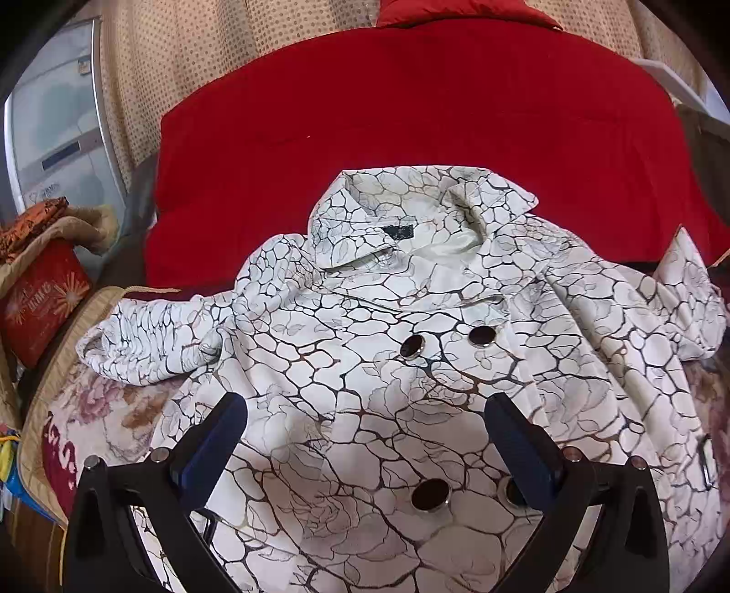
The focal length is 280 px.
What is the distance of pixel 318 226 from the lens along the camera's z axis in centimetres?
39.8

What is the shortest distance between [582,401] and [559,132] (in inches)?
18.80

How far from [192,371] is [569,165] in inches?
24.80

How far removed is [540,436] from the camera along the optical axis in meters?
0.074

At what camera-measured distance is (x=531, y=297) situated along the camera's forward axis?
0.226m

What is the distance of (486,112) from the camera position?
367 mm

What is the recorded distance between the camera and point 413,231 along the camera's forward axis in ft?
1.300

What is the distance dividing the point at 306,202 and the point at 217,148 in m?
0.322

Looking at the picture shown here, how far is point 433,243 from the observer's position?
0.372 meters

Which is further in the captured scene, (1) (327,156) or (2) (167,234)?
(2) (167,234)

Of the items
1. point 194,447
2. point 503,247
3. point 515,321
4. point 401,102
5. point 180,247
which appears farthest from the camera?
point 180,247

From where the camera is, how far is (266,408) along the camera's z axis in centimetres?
19.7

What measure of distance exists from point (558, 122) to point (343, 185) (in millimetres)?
422

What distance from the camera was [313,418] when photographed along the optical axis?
0.196 m

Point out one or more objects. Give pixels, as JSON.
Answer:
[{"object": "floral bedspread", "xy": [105, 411]}]

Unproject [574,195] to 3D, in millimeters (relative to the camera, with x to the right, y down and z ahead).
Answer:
(344, -194, 330)

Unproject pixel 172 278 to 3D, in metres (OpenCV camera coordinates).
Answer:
(-0.431, -0.080, 0.518)

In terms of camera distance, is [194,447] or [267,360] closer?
[194,447]
